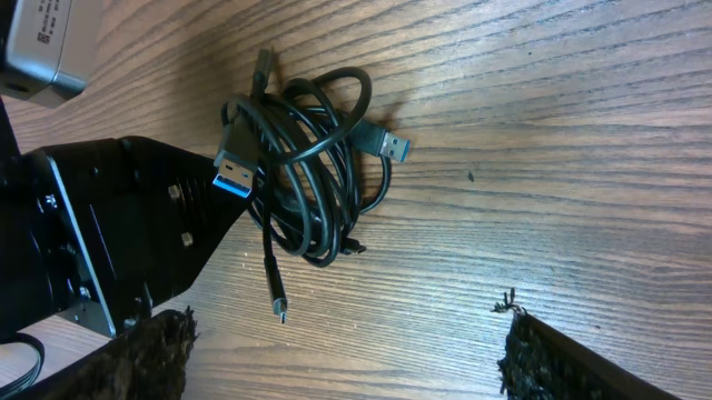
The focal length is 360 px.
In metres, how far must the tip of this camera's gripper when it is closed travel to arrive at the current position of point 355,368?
0.194

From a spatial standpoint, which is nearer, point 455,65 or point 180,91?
point 455,65

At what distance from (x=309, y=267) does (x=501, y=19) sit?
0.187 metres

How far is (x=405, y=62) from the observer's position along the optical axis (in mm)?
188

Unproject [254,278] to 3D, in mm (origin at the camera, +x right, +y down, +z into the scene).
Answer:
(-77, 63, 281)

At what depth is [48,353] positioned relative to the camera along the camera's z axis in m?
0.486

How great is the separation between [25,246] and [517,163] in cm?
20.4

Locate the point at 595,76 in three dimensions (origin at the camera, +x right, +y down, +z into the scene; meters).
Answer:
(0.106, -0.054, 0.157)

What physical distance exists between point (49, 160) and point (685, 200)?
0.246 meters

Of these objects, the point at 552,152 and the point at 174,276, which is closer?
the point at 174,276

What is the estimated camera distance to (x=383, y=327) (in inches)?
9.63

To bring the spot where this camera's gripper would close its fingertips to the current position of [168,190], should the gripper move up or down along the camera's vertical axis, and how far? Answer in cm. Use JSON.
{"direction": "up", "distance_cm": 3.8}

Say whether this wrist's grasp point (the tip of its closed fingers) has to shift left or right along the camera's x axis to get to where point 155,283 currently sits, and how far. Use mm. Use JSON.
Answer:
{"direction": "left", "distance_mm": 76}

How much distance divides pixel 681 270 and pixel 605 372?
147mm

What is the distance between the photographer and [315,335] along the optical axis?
0.893 ft

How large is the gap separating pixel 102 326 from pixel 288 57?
0.537 feet

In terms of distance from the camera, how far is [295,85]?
0.666 ft

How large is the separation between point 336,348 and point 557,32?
0.238 metres

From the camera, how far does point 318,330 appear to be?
27.0 cm

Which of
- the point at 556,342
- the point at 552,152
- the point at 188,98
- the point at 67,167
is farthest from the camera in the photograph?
the point at 188,98

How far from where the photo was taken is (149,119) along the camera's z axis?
0.906 feet

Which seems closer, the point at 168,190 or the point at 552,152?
the point at 168,190

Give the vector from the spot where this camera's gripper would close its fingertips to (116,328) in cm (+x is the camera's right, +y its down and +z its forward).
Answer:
(-8.1, 1.0, 2.9)

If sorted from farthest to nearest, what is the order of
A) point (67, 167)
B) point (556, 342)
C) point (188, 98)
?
1. point (188, 98)
2. point (67, 167)
3. point (556, 342)

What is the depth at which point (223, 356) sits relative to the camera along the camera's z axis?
1.075ft

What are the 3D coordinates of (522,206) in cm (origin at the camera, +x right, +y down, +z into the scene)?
(8.7, 0.4, 18.5)

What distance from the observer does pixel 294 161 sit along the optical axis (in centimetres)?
15.8
